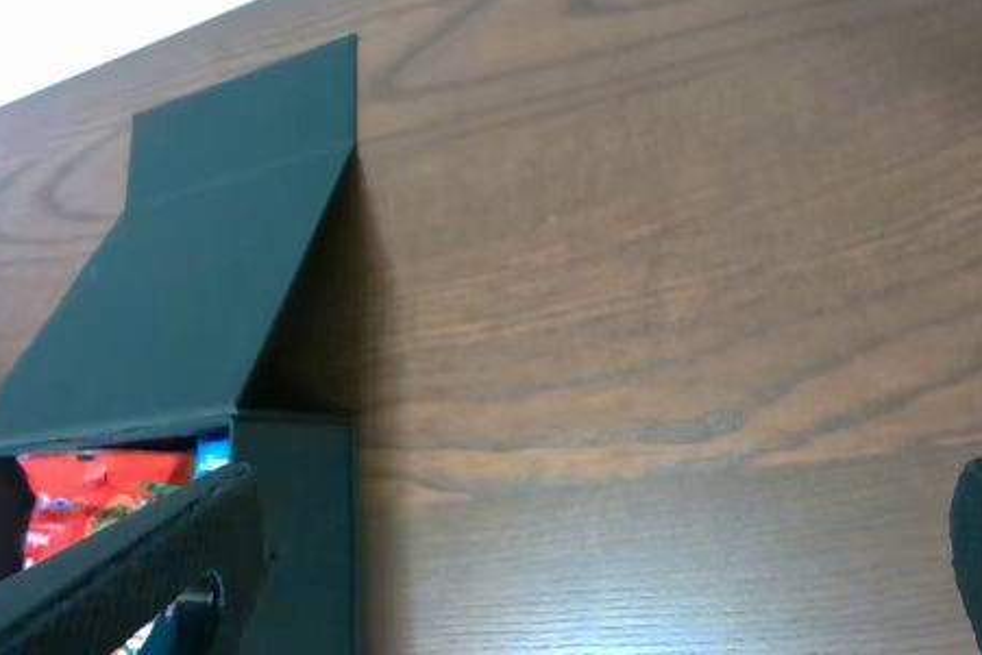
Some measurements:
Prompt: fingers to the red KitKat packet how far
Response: 41.2 cm

